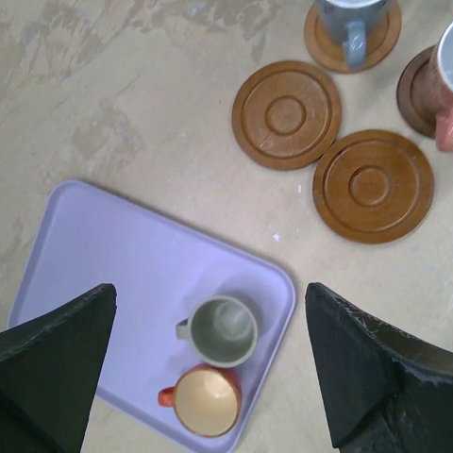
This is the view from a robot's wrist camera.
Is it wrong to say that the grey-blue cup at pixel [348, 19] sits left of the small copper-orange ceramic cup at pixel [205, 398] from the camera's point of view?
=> Yes.
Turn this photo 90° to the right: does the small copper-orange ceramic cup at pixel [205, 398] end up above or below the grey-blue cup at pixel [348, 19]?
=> Above.
